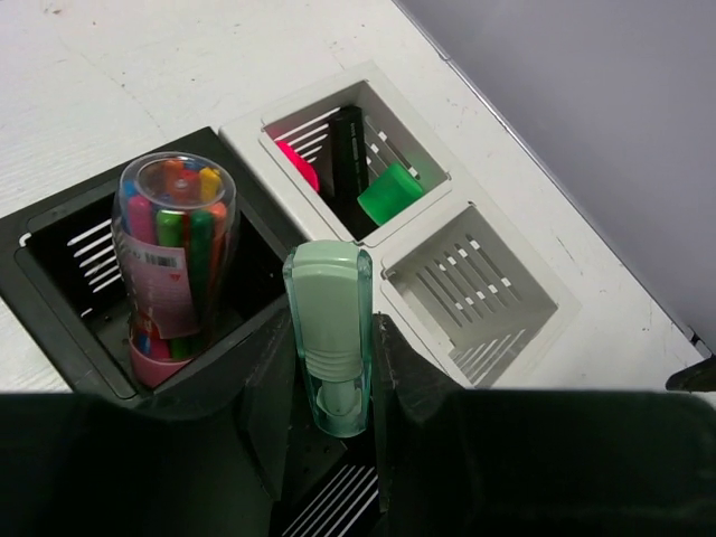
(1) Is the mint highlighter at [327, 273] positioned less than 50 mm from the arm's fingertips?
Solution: Yes.
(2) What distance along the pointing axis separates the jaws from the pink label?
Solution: 26 mm.
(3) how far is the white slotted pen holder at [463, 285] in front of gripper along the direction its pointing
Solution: 94 mm.
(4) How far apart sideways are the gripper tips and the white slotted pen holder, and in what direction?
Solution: Right by 79 mm.
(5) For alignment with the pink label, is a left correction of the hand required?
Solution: Yes.
